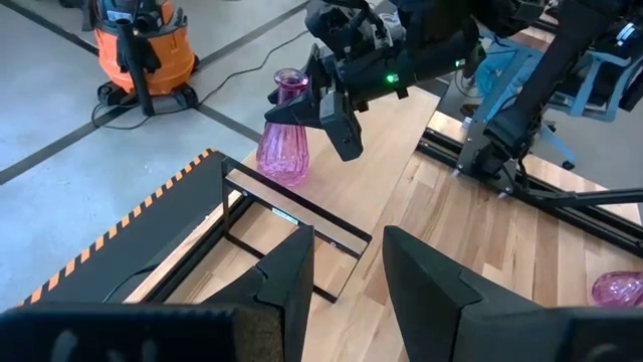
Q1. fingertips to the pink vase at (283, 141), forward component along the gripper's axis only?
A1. About 0.293 m along the axis.

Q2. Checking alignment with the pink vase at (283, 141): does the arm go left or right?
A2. Looks like left.

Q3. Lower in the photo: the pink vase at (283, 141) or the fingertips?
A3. In the photo, the fingertips appear lower than the pink vase at (283, 141).

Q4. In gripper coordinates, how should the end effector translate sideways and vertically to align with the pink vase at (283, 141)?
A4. It's 0.059 m to the left and 0.031 m down.

